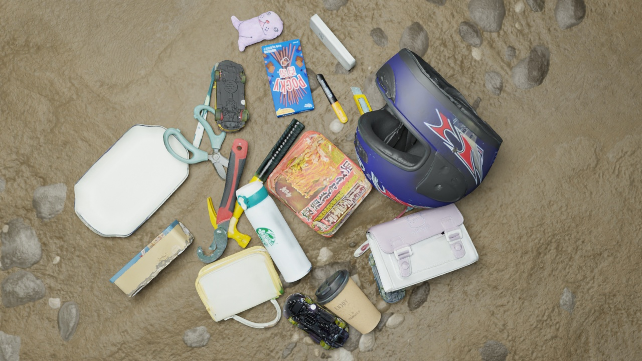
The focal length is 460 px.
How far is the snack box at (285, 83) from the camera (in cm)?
100.9
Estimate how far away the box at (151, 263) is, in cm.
96.3
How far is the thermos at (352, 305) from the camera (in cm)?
99.0
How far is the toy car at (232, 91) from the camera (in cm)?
99.1
